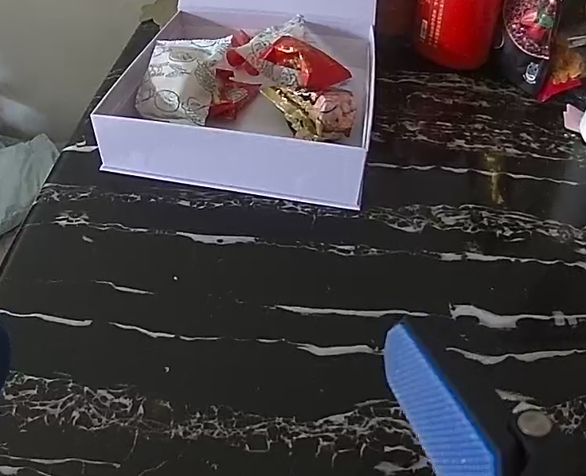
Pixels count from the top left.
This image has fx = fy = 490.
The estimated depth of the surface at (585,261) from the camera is 360 mm.
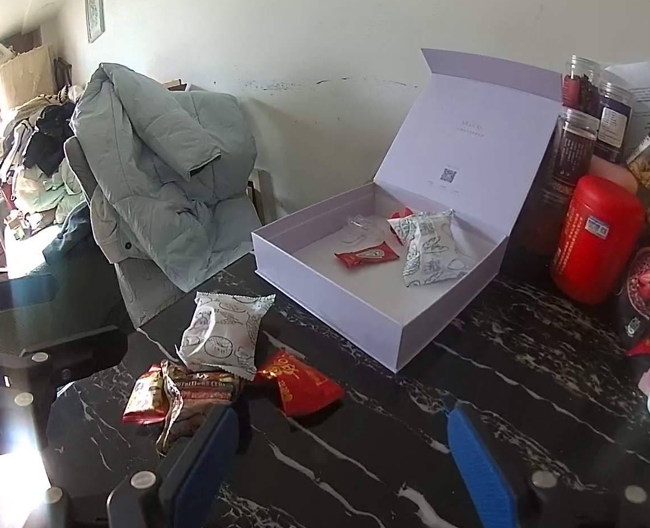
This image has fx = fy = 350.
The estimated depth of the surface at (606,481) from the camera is 180 mm.
